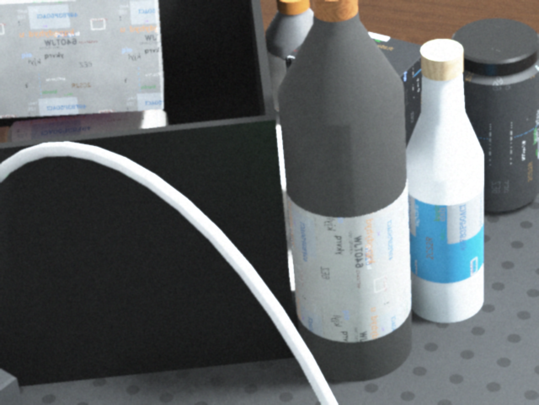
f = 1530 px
Seen from the camera, of the bottle @ (445, 194) and the spot at (264, 9) the further one is the spot at (264, 9).
The straight-line distance between the jar @ (503, 107) and the bottle @ (445, 194) is 0.15 metres.
The distance from the camera to the jar @ (503, 107) is 1.25 metres.
As far as I can tell, the spot at (71, 8) is 1.23 metres from the camera.
In the real scene, the spot at (133, 74) and the spot at (341, 353) are separated by 0.29 metres, point to point.
In this image, the depth of the spot at (380, 348) is roughly 1.15 metres.
The spot at (121, 22) and the spot at (264, 9) are 2.31 metres apart.
The estimated depth of the spot at (121, 22) from the camera is 1.23 metres.
